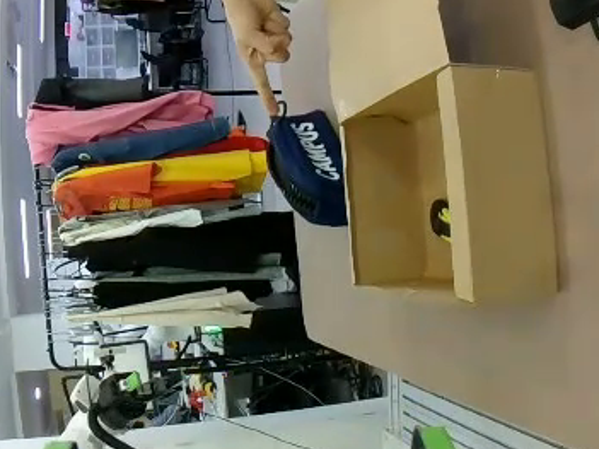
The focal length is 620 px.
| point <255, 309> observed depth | 231 cm |
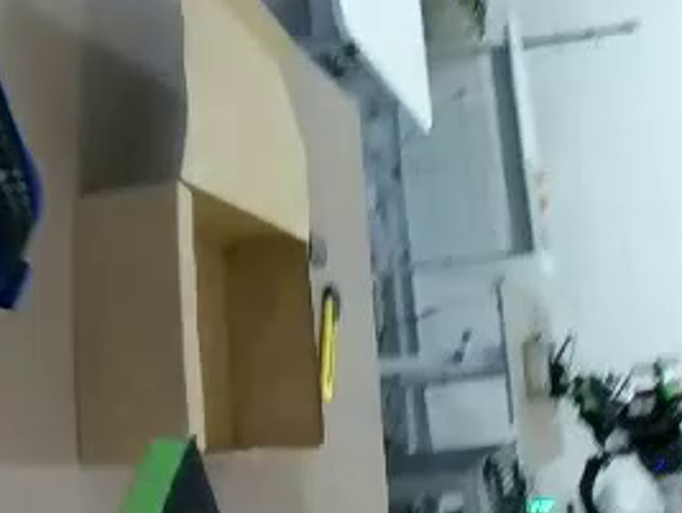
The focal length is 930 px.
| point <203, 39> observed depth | 66 cm |
